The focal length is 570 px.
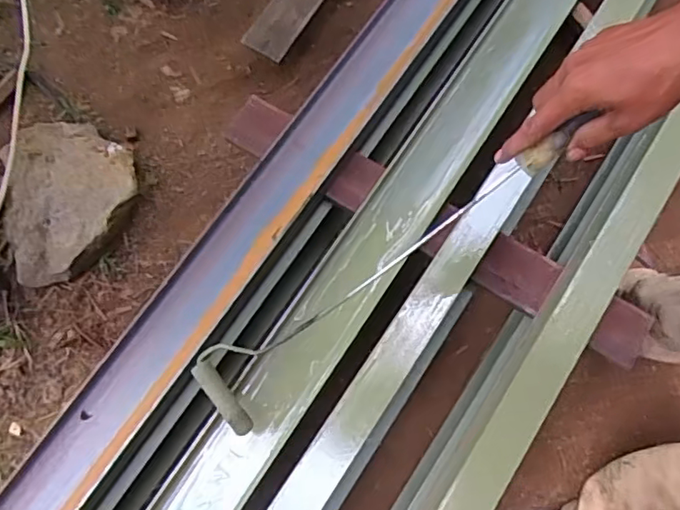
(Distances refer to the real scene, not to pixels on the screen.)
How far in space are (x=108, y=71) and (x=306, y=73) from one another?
1.386 ft

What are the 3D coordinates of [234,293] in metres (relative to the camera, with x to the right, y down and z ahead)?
(-0.150, 0.056, 0.823)

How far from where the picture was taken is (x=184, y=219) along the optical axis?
1.161m

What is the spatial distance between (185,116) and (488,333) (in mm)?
765

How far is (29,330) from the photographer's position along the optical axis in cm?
107.1

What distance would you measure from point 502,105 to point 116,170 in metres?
0.712

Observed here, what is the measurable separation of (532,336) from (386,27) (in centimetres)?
56.4

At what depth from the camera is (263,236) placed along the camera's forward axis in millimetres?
837

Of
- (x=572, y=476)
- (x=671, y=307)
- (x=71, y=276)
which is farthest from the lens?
(x=71, y=276)

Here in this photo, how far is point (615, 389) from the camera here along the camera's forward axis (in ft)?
3.335

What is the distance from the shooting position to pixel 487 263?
82.8cm

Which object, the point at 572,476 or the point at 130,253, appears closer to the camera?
the point at 572,476

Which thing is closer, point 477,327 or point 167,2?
point 477,327

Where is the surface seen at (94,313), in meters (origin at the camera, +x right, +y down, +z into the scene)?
(-0.463, 0.110, 1.093)

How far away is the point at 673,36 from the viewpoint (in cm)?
41.0

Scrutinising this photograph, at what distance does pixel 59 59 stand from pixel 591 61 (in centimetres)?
114.1

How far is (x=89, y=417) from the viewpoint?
30.44 inches

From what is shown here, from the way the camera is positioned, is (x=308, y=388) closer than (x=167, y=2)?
Yes

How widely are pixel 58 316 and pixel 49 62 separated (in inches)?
21.36

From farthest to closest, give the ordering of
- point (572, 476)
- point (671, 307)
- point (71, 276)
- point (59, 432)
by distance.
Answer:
1. point (71, 276)
2. point (572, 476)
3. point (671, 307)
4. point (59, 432)

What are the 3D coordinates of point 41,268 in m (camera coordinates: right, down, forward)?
(-0.532, 0.025, 1.035)

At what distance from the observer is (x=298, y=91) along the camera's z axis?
122.5 cm

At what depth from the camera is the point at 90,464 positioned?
757 millimetres
